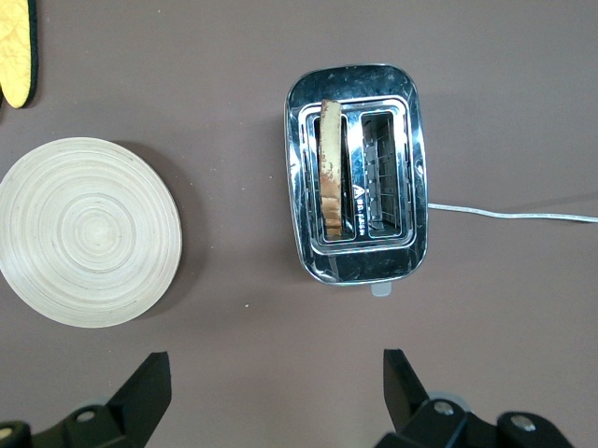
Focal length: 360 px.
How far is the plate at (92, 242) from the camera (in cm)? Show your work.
Actual size ≈ 30.7 cm
Edge pixels: (91, 138), (91, 327)
Size in pixels = 327 − 138 = 189 px
Distance from the camera = focal length × actual size ÷ size in pixels = 360 × 30.7 ÷ 189 = 58.5 cm
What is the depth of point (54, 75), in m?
0.578
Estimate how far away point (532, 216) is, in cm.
58.1
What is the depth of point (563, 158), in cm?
57.2
